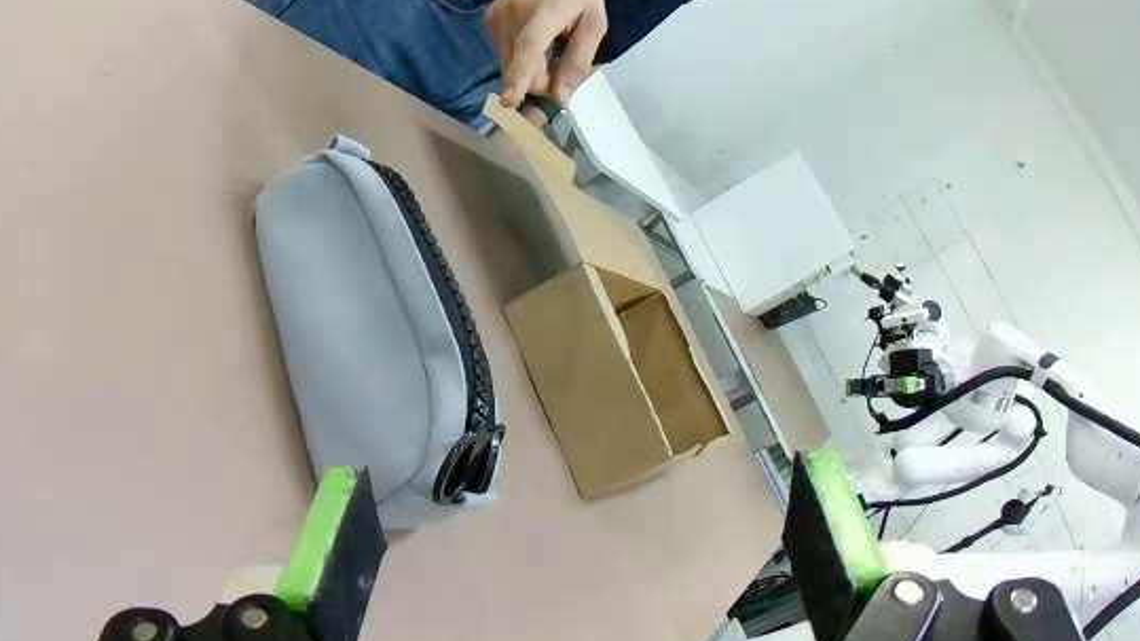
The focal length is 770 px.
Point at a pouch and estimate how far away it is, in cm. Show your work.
Position in the image: (360, 335)
Endpoints: (325, 148), (430, 523)
Span in the image = sqrt((430 - 325)**2 + (523 - 148)**2) = 389 px
Physical span ~ 20.6 cm
Distance = focal length * physical span / span in the image = 770 * 20.6 / 389 = 40.8 cm
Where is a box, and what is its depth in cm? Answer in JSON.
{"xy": [591, 388], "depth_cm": 61.9}
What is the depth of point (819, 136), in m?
3.57
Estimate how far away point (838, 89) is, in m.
3.54
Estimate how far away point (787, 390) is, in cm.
256.7
